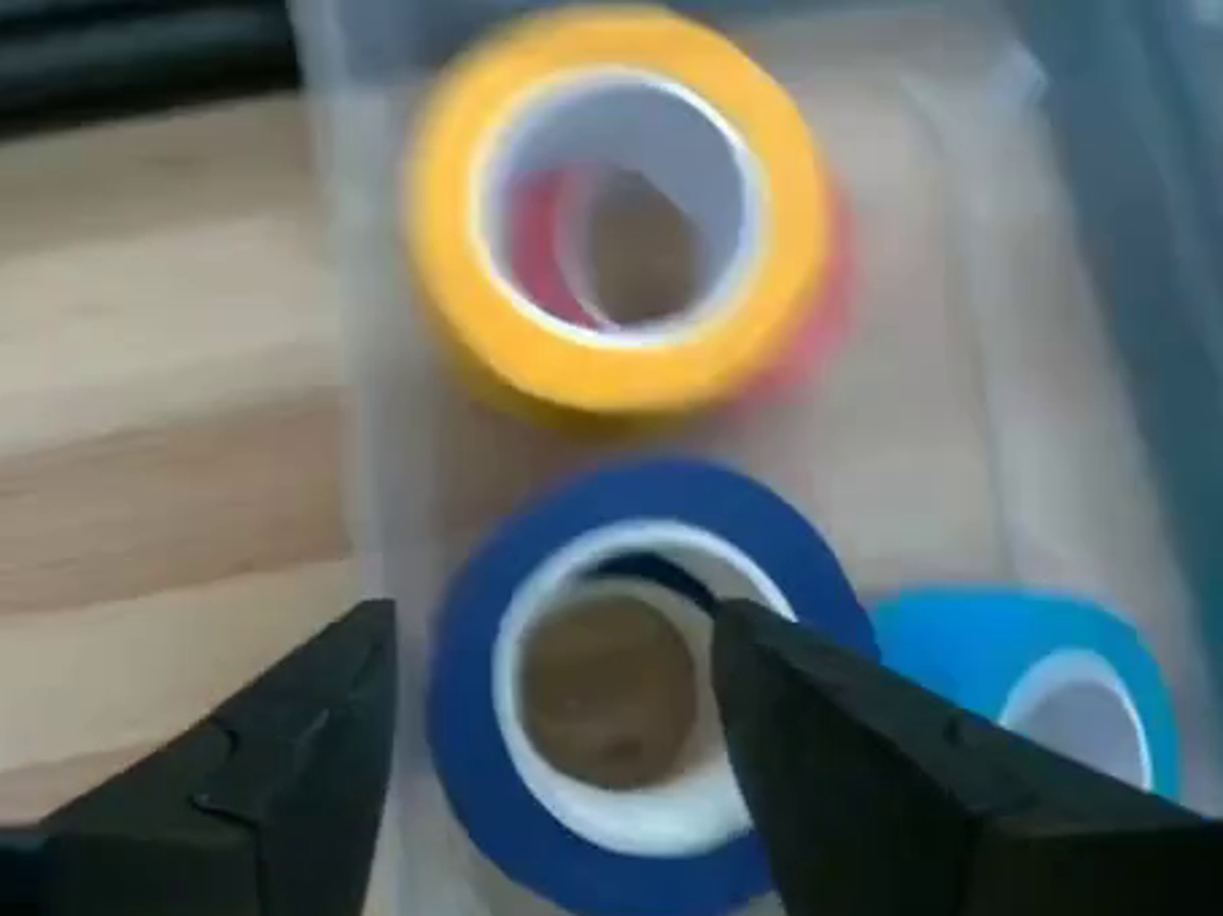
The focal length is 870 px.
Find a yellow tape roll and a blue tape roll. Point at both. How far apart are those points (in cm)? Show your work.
Yellow tape roll: at (610, 87), depth: about 12.6 cm
Blue tape roll: at (669, 524), depth: about 13.0 cm
Gap across the image: about 6.4 cm
Depth gap = 13.0 - 12.6 = 0.4 cm
Distance = sqrt(gap across the image^2 + depth gap^2) = sqrt(6.4^2 + 0.4^2) = 6.4 cm
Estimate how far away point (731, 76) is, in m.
0.13
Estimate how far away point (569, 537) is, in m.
0.13
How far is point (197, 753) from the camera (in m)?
0.07
